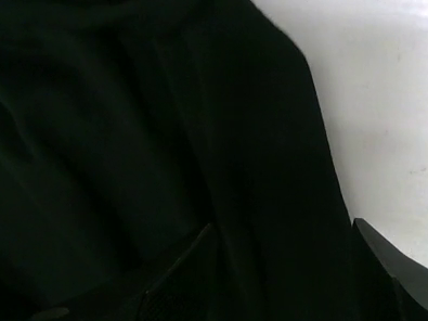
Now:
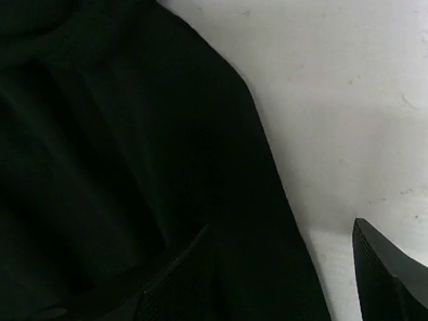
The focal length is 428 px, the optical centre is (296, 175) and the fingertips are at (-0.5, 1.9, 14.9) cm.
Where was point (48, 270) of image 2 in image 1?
[99, 233]
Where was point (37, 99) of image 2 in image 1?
[110, 66]
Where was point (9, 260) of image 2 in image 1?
[63, 221]
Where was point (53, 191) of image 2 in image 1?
[113, 156]
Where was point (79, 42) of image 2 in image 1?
[158, 10]
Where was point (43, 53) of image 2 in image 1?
[127, 19]
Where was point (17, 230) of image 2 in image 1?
[75, 192]
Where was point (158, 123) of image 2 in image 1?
[220, 91]
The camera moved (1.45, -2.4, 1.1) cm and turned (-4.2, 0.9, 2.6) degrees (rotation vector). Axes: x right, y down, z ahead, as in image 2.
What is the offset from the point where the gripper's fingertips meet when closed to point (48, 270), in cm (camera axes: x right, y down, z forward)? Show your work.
In image 1: (99, 233)
Lens distortion: small
With the camera's turn undone = (99, 233) rotated by (4.2, -0.9, -2.6) degrees = (95, 211)
Parallax in y = 211 − 270 = -59 px
Pixels from centre = 211 − 175 = 36 px
Depth = (focal length × move down − pixels from centre × move ahead) / parallax = (428 × (-2.4) − 36 × 1.1) / (-59) = (-1027.2 − 39.6) / (-59) = -1066.8 / (-59) = 18.1 cm
Right of the camera ≈ -10.7 cm
Down from the camera ≈ 4.1 cm
From the fingertips = (right, down, depth) − fingertips = (-10.7, 4.1, 18.1) − (-0.5, 1.9, 14.9) = (-10.2, 2.2, 3.2) cm
Would closing now pinch that exact spot? no
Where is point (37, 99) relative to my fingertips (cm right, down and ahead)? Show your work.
In image 1: (110, 66)
Lens distortion: small
With the camera's turn undone = (110, 66) rotated by (4.2, -0.9, -2.6) degrees = (92, 40)
Parallax in y = 40 − 99 = -59 px
Pixels from centre = 40 − 175 = -135 px
Depth = (focal length × move down − pixels from centre × move ahead) / parallax = (428 × (-2.4) − (-135) × 1.1) / (-59) = (-1027.2 − (-148.5)) / (-59) = -878.7 / (-59) = 14.9 cm
Right of the camera ≈ -9.2 cm
Down from the camera ≈ -2.7 cm
From the fingertips = (right, down, depth) − fingertips = (-9.2, -2.7, 14.9) − (-0.5, 1.9, 14.9) = (-8.7, -4.6, 0.0) cm
Would closing now pinch that exact spot? no
